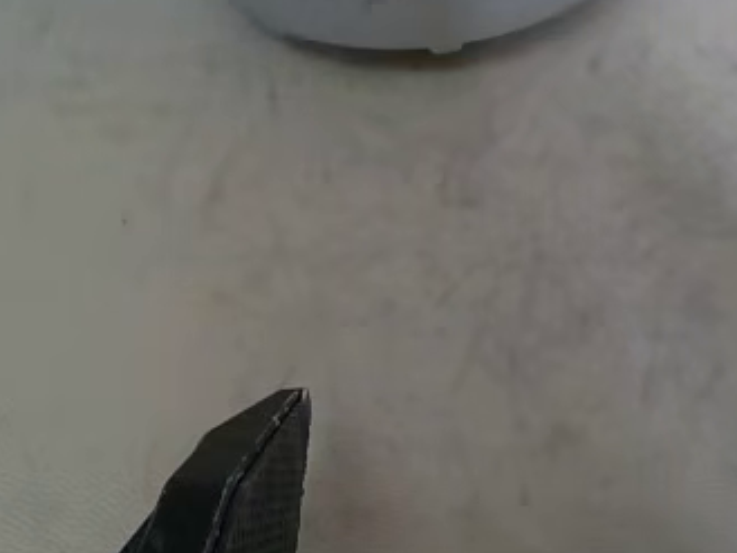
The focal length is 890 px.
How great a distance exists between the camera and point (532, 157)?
0.152 metres

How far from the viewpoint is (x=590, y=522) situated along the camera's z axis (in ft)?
0.358

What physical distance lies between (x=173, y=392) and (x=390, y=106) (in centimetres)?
6.7

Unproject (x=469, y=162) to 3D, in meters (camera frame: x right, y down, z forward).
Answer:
(0.018, -0.020, 0.153)

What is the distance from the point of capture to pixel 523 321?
5.13 inches

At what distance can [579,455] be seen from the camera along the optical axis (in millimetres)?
115

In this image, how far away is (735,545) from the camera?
4.10 inches

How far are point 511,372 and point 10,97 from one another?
4.55 inches

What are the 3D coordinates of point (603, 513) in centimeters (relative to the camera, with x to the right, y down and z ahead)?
(3.0, 3.1, 11.0)

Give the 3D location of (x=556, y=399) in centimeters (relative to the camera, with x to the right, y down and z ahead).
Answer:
(2.7, 1.7, 12.1)

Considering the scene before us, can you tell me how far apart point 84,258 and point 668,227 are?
95 millimetres

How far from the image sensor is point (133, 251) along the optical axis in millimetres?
149

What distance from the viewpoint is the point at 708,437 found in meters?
0.114

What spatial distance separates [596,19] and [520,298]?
2.79 inches

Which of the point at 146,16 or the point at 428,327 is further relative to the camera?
the point at 146,16

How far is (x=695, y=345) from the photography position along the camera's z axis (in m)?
0.123

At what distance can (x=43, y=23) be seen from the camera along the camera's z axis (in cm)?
19.2

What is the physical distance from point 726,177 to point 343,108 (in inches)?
2.76

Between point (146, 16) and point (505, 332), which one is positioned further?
point (146, 16)

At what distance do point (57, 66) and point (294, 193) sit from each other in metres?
0.064
